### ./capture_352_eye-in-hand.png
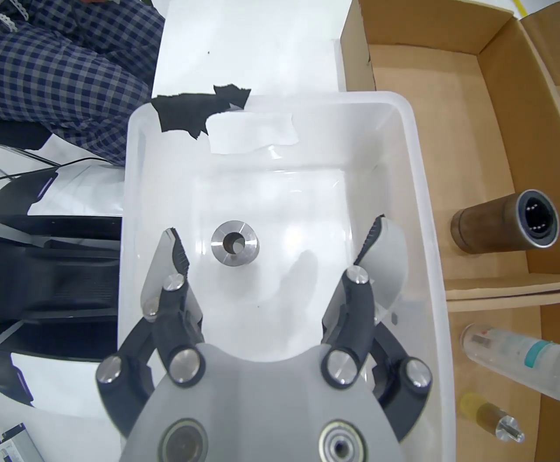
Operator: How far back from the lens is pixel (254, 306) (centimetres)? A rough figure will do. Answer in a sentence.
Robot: The camera is separated from pixel (254, 306) by 21 cm.
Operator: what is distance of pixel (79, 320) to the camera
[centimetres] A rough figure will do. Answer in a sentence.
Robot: Looking through the camera, pixel (79, 320) is about 46 cm away.
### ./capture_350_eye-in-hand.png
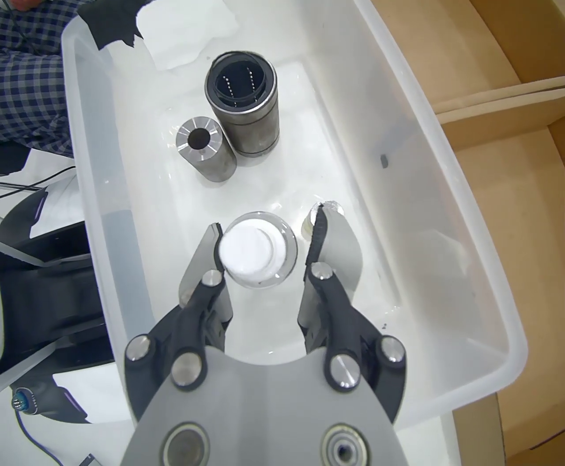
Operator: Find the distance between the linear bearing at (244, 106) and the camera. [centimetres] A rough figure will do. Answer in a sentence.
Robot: The linear bearing at (244, 106) is at a depth of 15 cm.
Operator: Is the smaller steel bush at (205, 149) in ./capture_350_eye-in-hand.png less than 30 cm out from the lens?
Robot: Yes
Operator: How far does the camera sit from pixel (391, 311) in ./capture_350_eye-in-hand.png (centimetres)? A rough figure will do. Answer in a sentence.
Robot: The camera is separated from pixel (391, 311) in ./capture_350_eye-in-hand.png by 19 cm.
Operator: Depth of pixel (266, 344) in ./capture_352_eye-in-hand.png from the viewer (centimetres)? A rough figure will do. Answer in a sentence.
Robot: The z-distance from the camera to pixel (266, 344) in ./capture_352_eye-in-hand.png is 21 cm.
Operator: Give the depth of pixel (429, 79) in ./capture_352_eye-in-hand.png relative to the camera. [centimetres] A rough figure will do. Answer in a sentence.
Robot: The camera sees pixel (429, 79) in ./capture_352_eye-in-hand.png at a depth of 26 cm.
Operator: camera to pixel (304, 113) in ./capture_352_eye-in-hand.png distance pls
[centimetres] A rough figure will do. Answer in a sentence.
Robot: From where the picture was taken, pixel (304, 113) in ./capture_352_eye-in-hand.png is about 15 cm away.
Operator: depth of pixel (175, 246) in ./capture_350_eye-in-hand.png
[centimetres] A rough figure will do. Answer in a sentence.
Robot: The distance from the camera to pixel (175, 246) in ./capture_350_eye-in-hand.png is 20 cm.
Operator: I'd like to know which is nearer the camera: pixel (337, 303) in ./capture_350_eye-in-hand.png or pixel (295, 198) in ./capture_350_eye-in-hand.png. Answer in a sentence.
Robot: From the camera's viewpoint, the closer of pixel (337, 303) in ./capture_350_eye-in-hand.png and pixel (295, 198) in ./capture_350_eye-in-hand.png is pixel (337, 303) in ./capture_350_eye-in-hand.png.
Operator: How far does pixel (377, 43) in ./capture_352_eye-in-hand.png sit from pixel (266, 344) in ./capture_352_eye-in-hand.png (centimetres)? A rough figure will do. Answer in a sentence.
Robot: Measured point to point, pixel (266, 344) in ./capture_352_eye-in-hand.png and pixel (377, 43) in ./capture_352_eye-in-hand.png are 39 cm apart.
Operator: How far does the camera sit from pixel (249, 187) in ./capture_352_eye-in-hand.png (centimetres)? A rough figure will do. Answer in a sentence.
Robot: The distance between the camera and pixel (249, 187) in ./capture_352_eye-in-hand.png comes out to 23 cm.
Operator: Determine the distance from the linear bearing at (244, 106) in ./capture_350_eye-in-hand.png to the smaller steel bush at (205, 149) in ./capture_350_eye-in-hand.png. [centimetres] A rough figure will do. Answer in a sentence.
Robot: The distance of the linear bearing at (244, 106) in ./capture_350_eye-in-hand.png from the smaller steel bush at (205, 149) in ./capture_350_eye-in-hand.png is about 5 cm.
